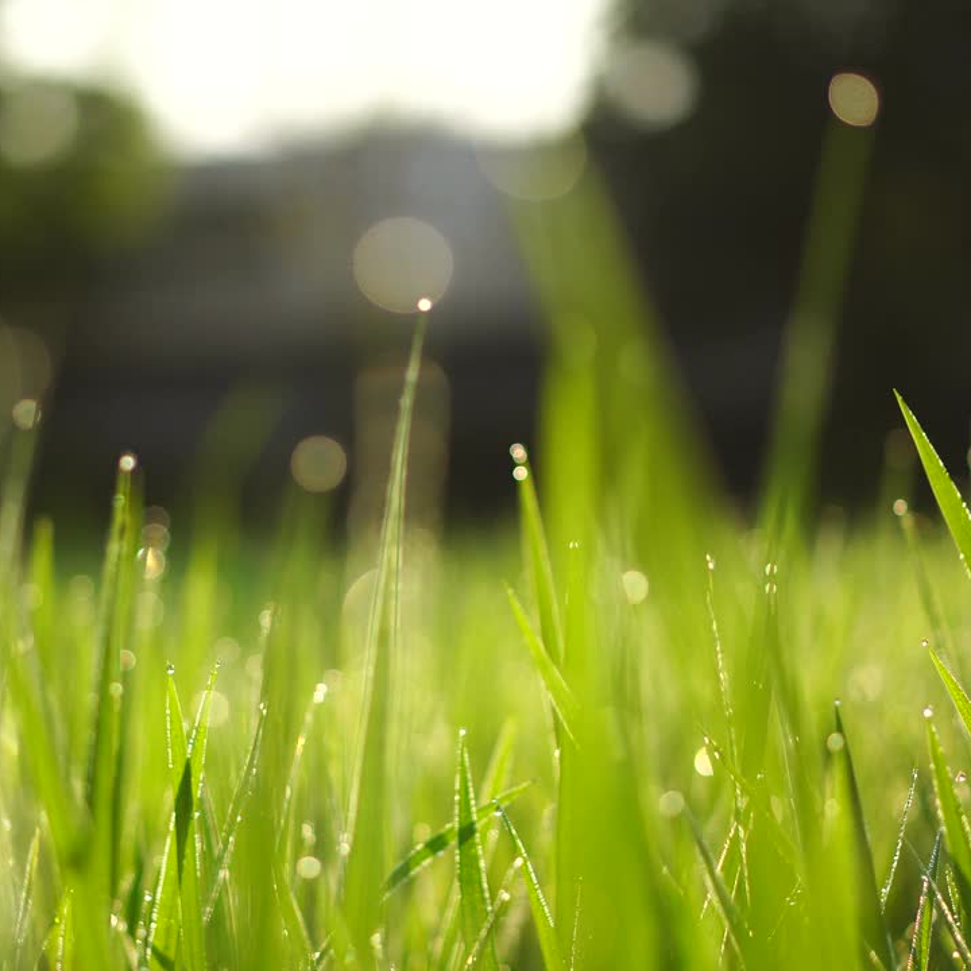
Q: What's the range from the camera to the backlit grass blade at column 379, row 681 (millimetres)?
A: About 146 mm.
